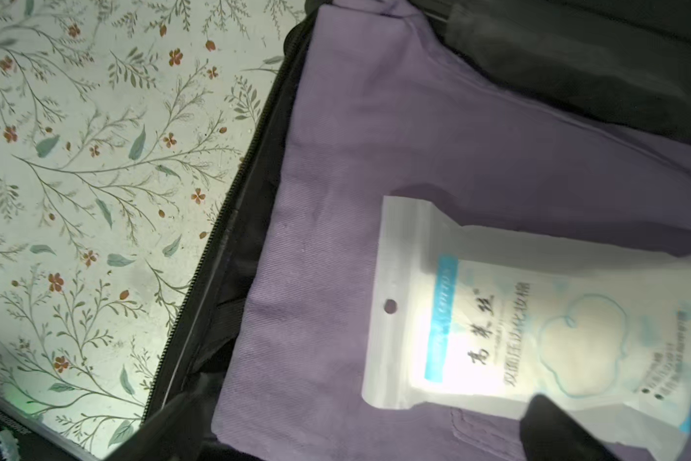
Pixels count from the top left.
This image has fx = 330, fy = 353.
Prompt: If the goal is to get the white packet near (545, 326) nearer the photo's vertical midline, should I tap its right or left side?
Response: Right

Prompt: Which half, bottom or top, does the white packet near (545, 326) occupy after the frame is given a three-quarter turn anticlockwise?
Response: Bottom

